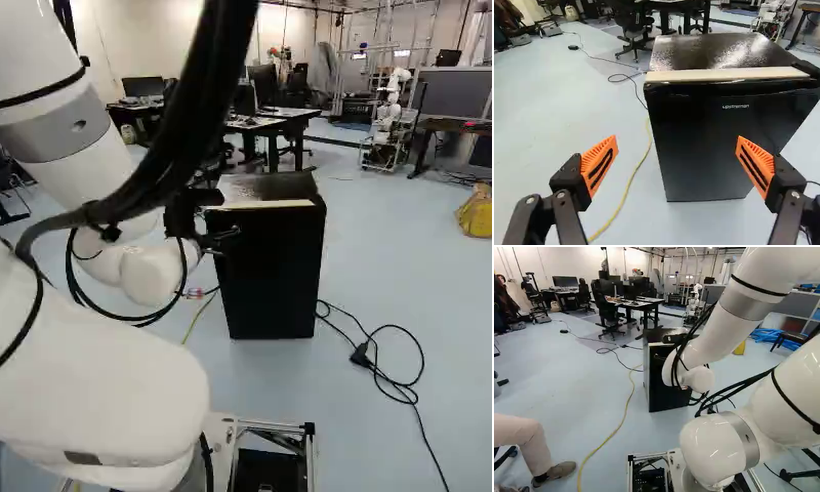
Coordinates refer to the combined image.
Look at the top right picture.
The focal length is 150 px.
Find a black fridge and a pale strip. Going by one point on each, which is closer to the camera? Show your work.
Black fridge: pixel (708, 146), depth ≈ 51.7 cm
Pale strip: pixel (727, 74), depth ≈ 39.6 cm
Depths: 39.6 < 51.7
Closer to the camera: pale strip
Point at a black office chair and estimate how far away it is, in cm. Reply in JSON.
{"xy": [627, 10], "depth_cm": 183.1}
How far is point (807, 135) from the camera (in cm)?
126.3
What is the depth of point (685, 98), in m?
0.377
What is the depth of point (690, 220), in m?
0.809
